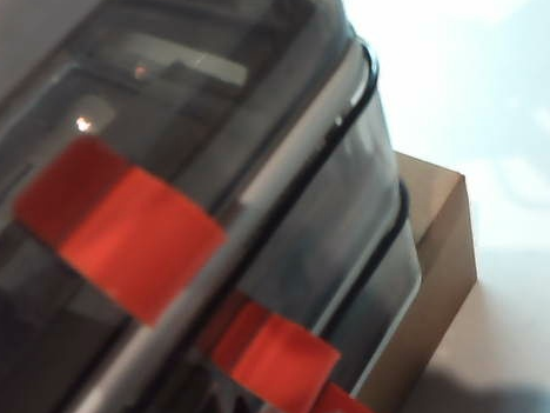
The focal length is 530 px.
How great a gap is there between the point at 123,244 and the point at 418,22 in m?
0.373

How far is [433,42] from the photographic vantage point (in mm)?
374

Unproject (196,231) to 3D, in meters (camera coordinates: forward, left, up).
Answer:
(0.069, 0.010, -0.003)

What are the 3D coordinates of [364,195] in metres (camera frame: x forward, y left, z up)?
(0.128, -0.022, 0.003)

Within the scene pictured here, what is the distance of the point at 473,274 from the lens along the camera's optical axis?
0.265 m

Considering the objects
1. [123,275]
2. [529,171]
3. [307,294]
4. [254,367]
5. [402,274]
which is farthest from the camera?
[529,171]

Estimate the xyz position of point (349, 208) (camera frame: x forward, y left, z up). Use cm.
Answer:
(12.5, -1.8, -0.1)

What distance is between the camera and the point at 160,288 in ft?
0.223

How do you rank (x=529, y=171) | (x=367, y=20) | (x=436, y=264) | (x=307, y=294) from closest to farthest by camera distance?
(x=307, y=294) < (x=436, y=264) < (x=529, y=171) < (x=367, y=20)

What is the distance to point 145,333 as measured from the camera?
84mm

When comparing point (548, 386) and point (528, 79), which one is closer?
point (548, 386)

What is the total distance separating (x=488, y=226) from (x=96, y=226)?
0.852ft

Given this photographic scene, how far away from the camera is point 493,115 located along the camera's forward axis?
1.062ft

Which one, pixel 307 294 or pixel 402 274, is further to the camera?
pixel 402 274

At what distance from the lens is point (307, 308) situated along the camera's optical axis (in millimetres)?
128

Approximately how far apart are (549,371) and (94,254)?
23.7 cm

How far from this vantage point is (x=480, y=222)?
29.0 centimetres

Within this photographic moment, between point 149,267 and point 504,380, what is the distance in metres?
0.227

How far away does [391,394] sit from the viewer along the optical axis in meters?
0.235

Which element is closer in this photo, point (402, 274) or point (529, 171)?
point (402, 274)

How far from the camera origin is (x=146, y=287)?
67 millimetres

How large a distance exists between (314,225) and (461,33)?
1.009 feet

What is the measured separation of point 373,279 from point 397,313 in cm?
3.4
